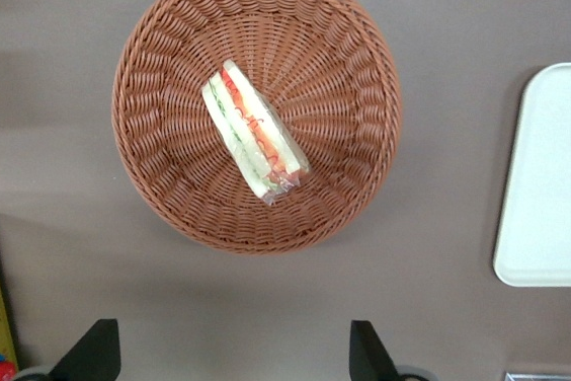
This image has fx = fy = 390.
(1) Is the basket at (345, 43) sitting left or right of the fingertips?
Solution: right
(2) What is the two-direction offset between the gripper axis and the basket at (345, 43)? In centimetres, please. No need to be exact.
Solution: right by 9 cm / up by 17 cm
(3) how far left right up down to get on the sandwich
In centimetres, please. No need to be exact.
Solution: right by 0 cm / up by 8 cm
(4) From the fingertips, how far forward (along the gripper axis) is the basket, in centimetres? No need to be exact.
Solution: approx. 26 cm
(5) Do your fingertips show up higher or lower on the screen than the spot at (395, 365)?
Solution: higher
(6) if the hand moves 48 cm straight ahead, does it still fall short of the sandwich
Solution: no
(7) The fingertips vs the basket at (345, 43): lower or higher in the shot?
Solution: lower
